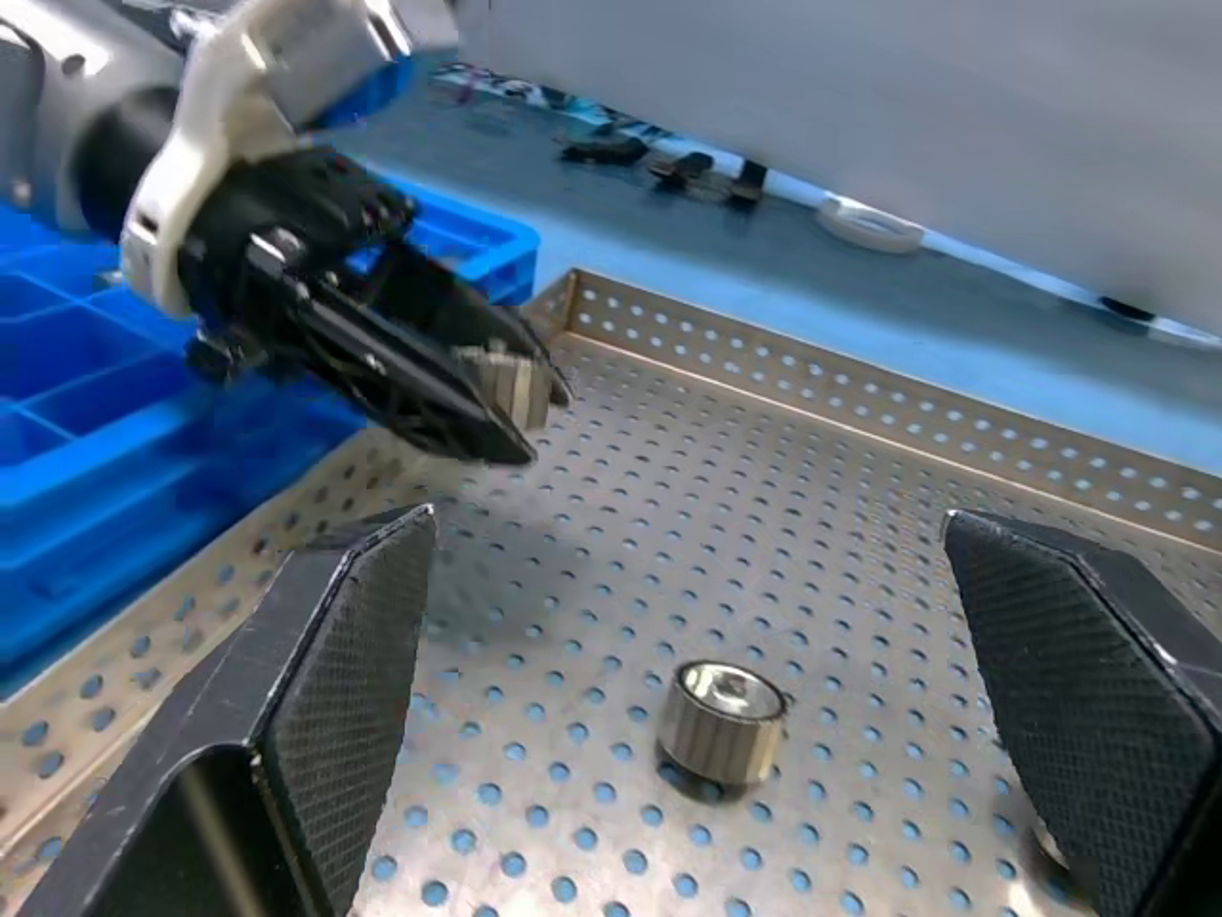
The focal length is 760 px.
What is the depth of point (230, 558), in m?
0.232
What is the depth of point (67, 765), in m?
0.193
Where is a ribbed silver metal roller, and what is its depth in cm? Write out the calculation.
Location: (722, 715)
Edges: (665, 705), (780, 740)
Size in pixels = √((780 - 665)² + (740 - 705)²) = 120 px
Physical size ≈ 3.4 cm
Depth = focal length · physical size / size in pixels = 760 · 3.4 / 120 = 21.5 cm
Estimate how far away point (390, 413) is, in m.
0.208
